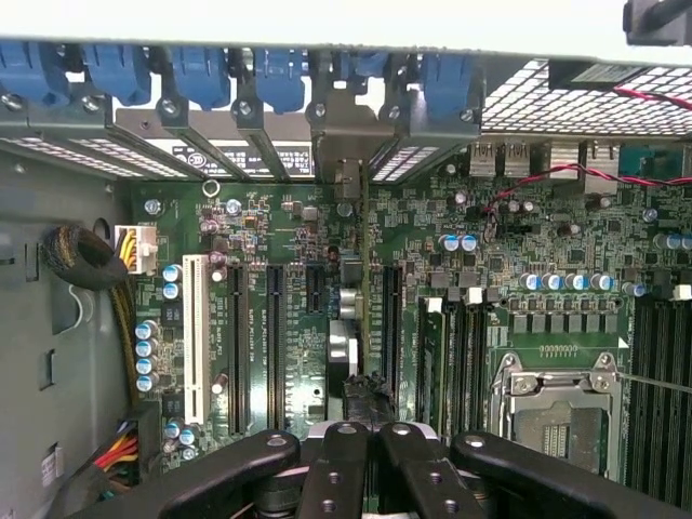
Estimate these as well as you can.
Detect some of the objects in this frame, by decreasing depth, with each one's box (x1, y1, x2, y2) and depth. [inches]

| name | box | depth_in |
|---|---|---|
| black memory slot | [626, 296, 692, 510] | 9.5 |
| green motherboard | [133, 172, 692, 481] | 9.1 |
| black memory slot | [382, 266, 402, 402] | 9.0 |
| black memory slot | [266, 265, 287, 429] | 8.9 |
| black memory slot | [306, 265, 325, 315] | 8.9 |
| blue capacitor | [458, 235, 478, 253] | 8.8 |
| black memory slot | [227, 265, 250, 434] | 8.7 |
| blue capacitor | [136, 372, 159, 392] | 8.6 |
| blue capacitor | [135, 320, 158, 341] | 8.6 |
| blue capacitor | [135, 338, 158, 358] | 8.6 |
| white PCI slot | [183, 255, 210, 424] | 8.3 |
| white power connector | [115, 225, 158, 276] | 8.0 |
| black cable bundle | [43, 225, 128, 291] | 6.3 |
| blue plastic clip | [355, 52, 388, 77] | 4.3 |
| blue plastic clip | [421, 54, 473, 120] | 4.1 |
| blue plastic clip | [254, 49, 305, 115] | 4.1 |
| blue plastic clip | [171, 46, 230, 110] | 4.0 |
| blue plastic clip | [81, 44, 151, 106] | 4.0 |
| blue plastic clip | [0, 41, 70, 107] | 3.9 |

